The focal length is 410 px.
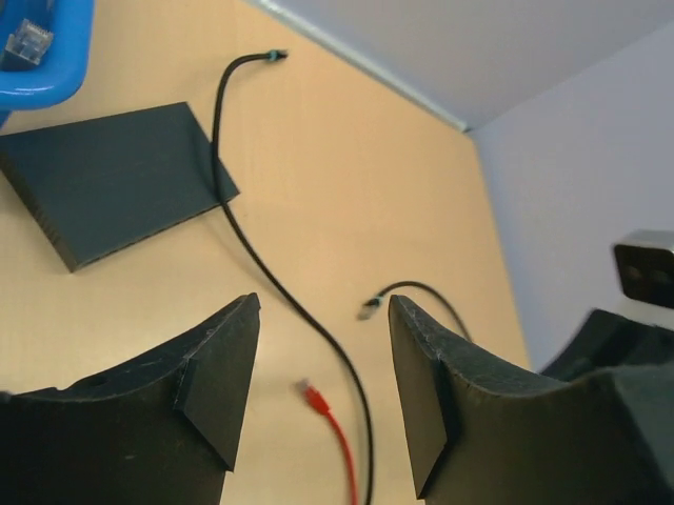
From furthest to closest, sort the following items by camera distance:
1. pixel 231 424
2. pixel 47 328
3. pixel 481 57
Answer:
pixel 481 57 → pixel 47 328 → pixel 231 424

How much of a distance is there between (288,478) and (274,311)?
15.0cm

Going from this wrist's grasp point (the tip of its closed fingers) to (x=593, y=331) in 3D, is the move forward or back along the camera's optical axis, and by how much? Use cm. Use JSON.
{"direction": "forward", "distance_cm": 9.6}

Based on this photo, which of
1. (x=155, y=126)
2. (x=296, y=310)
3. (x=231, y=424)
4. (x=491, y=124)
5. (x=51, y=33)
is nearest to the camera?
(x=231, y=424)

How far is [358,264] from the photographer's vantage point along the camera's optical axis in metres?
0.519

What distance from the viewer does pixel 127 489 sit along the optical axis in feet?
0.215

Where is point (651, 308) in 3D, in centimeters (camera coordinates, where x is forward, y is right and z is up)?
(25.1, 19.2, -3.1)

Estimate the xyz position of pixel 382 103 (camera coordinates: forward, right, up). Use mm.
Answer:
(691, 72, 260)

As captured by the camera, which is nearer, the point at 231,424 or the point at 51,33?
the point at 231,424

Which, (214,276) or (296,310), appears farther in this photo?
(296,310)

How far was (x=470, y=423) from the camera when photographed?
0.062 meters

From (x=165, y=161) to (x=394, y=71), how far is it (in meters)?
0.536

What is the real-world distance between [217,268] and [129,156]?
11.9cm

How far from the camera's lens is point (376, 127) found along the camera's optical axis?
65.0cm

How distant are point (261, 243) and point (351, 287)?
0.424 ft

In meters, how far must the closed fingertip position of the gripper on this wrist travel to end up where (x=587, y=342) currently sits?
0.181

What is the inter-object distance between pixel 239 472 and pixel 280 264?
0.643ft

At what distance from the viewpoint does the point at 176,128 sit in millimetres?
368

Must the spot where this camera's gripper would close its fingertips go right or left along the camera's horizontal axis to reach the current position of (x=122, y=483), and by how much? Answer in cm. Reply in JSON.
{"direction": "left", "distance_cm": 2.8}

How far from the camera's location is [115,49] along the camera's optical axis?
1.228 ft

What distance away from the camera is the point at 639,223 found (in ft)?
2.290

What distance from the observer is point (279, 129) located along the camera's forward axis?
49.5 centimetres

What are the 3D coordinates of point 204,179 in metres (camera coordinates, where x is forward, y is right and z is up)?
(0.372, -0.122, 0.072)

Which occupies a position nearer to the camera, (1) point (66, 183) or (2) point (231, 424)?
(2) point (231, 424)

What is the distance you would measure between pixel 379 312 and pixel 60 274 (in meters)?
0.342

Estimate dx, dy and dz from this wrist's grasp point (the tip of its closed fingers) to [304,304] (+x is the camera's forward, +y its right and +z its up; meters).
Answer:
(0.289, -0.031, -0.033)

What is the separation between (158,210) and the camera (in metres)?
0.332
